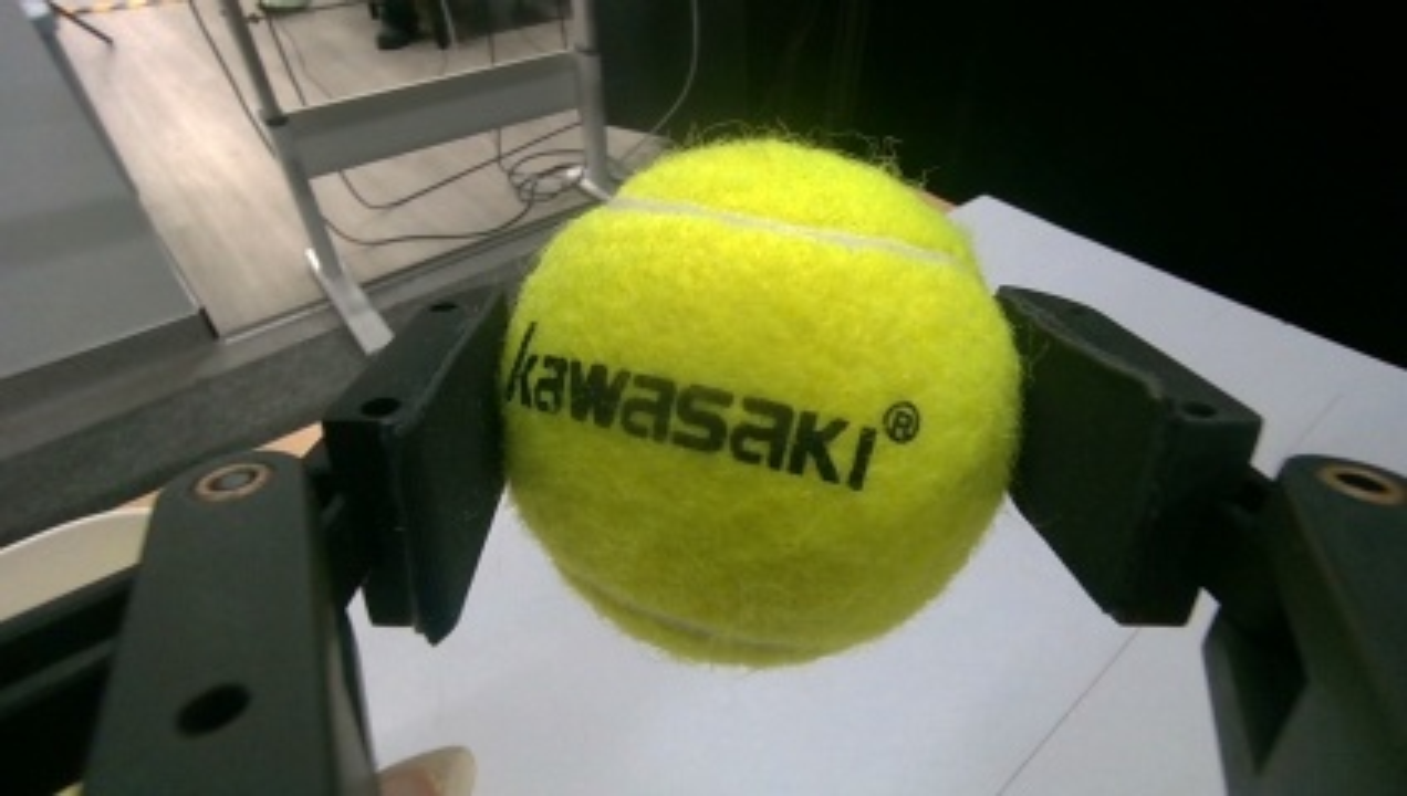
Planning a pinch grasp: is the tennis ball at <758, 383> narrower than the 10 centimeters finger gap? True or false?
true
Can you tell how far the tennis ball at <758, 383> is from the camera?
approx. 84 millimeters
